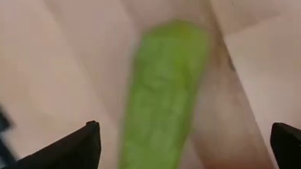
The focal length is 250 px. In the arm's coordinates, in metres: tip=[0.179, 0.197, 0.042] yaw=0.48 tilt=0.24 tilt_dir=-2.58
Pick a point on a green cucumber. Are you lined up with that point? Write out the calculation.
Green cucumber: at (158, 107)
Where the gripper would land: (197, 103)
Error right in the image ≈ -0.019 m
Error up in the image ≈ 0.000 m
Image right, in the arm's axes = (cos(yaw), sin(yaw)) = (cos(0.48), sin(0.48)) = (0.887, 0.462)
Image up, in the arm's axes = (-sin(yaw), cos(yaw)) = (-0.462, 0.887)
Move = error right × image right + error up × image up = -0.019 × (0.887, 0.462) + 0.000 × (-0.462, 0.887) = (-0.017, -0.009) m
Target = tip + move = (0.179, 0.197) + (-0.017, -0.009) = (0.162, 0.188) m
Length of the move = √((-0.017)² + (-0.009)²) = 0.019 m
Lined up (within 0.02 m)? 0.019 < 0.02, so yes
